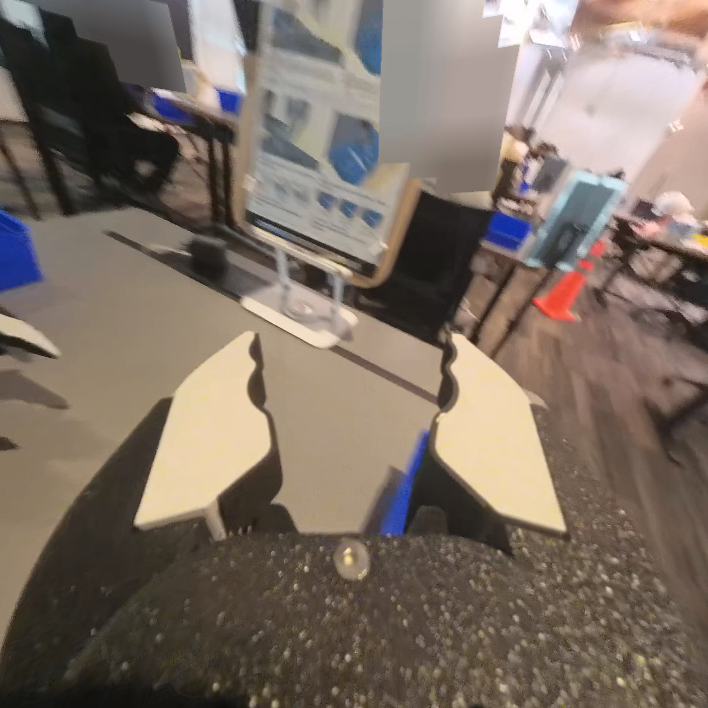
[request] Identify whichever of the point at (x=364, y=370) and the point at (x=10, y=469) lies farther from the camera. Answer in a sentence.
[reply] I'd go with the point at (x=364, y=370).
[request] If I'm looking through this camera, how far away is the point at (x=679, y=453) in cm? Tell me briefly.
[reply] Somewhere near 177.7 cm.
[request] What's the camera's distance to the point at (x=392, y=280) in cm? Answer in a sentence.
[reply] I'd estimate 143.4 cm.
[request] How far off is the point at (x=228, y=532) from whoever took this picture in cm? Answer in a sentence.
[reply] It's 6.5 cm away.
